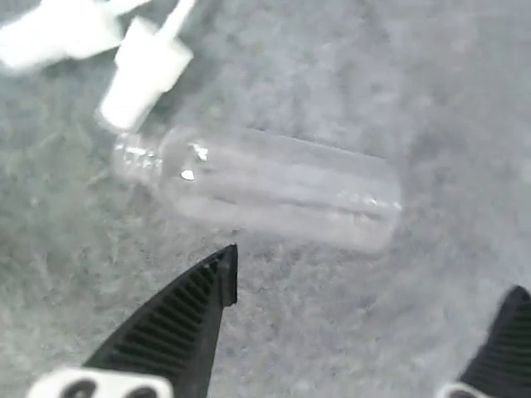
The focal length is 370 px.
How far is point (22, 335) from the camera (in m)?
0.202
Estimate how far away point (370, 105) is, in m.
0.176
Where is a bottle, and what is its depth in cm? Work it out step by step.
Pixel: (246, 178)
Edge pixels: (114, 155), (400, 208)
Size in pixels = √((400 - 114)² + (208 - 155)²) = 291 px
Actual size ≈ 14.4 cm
Distance = focal length · actual size / size in pixels = 370 · 14.4 / 291 = 18.3 cm
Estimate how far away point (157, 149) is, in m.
0.171
